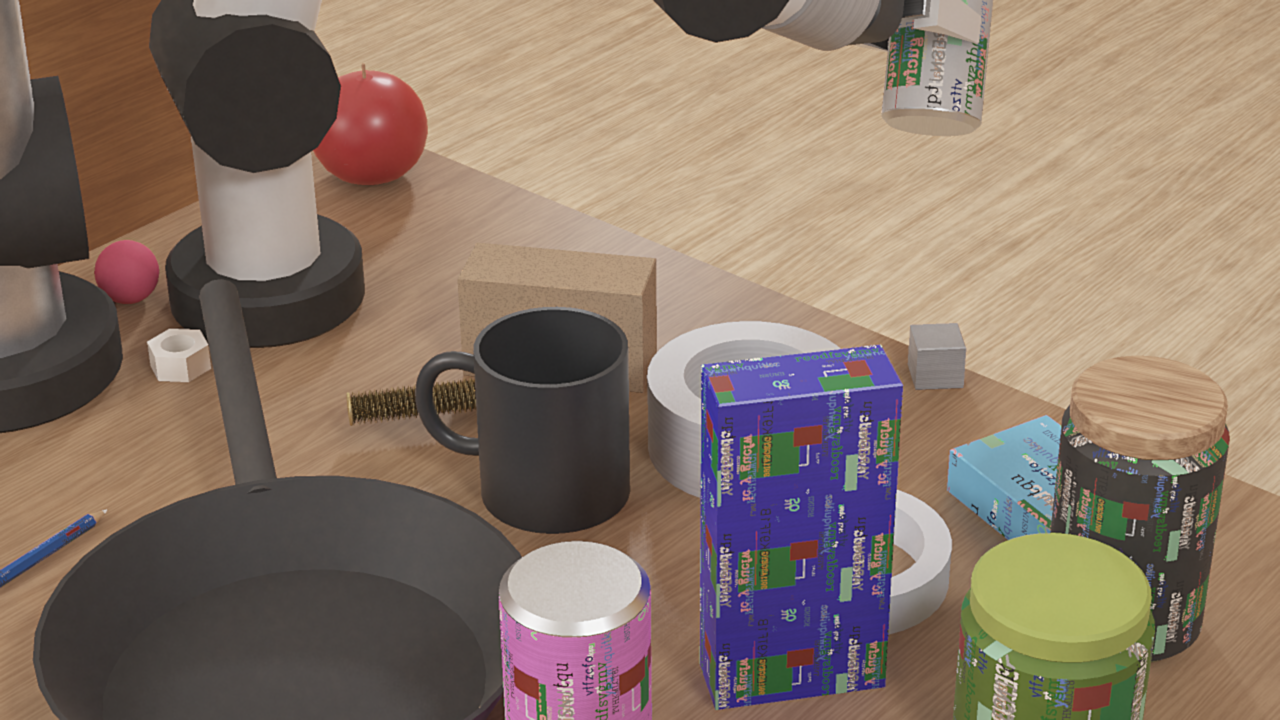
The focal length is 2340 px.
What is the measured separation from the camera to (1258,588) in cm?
120.6

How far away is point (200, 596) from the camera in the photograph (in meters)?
1.202

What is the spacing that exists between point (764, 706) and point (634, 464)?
218mm

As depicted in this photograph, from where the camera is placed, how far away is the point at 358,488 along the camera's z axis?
1.217 metres

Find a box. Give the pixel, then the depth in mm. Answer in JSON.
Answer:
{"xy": [797, 524], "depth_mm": 1078}

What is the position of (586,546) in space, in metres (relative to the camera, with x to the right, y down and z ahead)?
(-0.024, 0.083, 1.037)

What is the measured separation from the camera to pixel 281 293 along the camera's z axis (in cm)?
140.4

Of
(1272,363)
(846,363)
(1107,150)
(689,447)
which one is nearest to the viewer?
(846,363)

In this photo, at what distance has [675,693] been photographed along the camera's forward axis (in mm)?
1139

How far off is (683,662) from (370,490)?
190 mm

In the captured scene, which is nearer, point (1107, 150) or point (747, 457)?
point (747, 457)

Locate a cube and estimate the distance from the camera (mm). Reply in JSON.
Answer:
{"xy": [936, 356], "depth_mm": 1358}

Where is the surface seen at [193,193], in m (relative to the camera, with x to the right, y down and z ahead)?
(-0.351, -0.131, 1.836)

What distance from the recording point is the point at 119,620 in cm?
116.8

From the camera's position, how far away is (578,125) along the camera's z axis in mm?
3333

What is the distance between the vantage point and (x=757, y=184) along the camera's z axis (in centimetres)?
317.3

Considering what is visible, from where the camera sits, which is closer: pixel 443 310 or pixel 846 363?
pixel 846 363

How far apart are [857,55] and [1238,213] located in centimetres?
69.0
